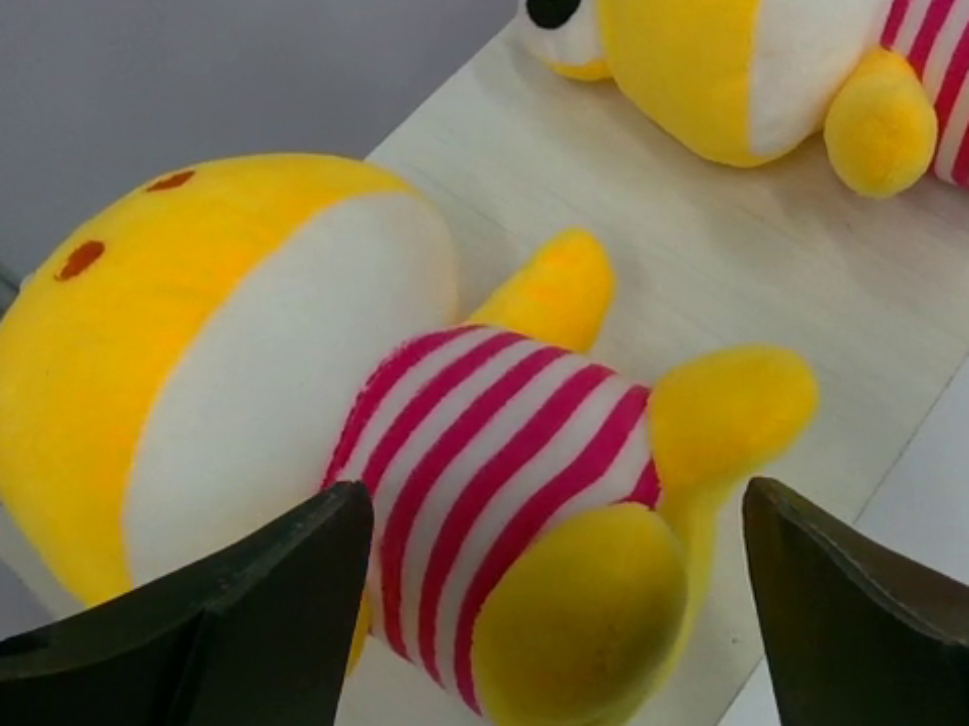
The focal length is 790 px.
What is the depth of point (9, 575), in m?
0.484
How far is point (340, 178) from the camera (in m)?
0.188
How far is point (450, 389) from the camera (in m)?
0.168
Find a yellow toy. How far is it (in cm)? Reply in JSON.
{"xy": [239, 342], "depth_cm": 15.8}
